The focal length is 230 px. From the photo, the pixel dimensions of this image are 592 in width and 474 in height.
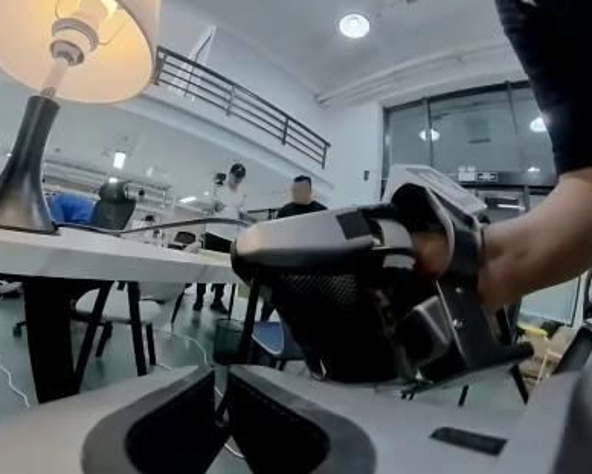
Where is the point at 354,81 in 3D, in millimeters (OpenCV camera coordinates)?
(1595, -3709, 5203)

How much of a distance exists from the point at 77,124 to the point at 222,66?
2.854m

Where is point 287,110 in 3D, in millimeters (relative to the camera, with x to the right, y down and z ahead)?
(-70, -2879, 4998)

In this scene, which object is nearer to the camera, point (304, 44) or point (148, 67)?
point (148, 67)

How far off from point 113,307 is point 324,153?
19.403 feet

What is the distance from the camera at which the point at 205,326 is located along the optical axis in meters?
1.922

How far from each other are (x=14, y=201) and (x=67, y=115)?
3922 millimetres

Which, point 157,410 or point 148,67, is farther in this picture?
point 148,67

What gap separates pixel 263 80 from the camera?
14.694 feet

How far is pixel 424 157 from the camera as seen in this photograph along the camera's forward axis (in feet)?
15.550

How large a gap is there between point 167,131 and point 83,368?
350.8cm

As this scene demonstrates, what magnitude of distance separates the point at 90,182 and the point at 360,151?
541.0 centimetres

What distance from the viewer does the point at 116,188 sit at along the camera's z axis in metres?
1.260

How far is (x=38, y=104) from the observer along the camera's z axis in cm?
11.2

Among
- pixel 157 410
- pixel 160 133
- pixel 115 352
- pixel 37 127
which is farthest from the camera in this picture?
pixel 160 133

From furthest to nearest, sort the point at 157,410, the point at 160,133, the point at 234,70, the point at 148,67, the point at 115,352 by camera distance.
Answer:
the point at 234,70 → the point at 160,133 → the point at 115,352 → the point at 148,67 → the point at 157,410

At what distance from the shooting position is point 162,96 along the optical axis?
265.3 cm

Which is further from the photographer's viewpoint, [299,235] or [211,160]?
[211,160]

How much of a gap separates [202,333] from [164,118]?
3.003 metres

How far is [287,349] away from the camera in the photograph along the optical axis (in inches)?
30.79

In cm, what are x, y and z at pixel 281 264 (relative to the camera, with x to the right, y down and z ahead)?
(-0.7, 1.5, 12.3)

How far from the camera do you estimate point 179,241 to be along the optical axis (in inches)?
123.27

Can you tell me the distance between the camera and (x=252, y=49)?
4.268 m
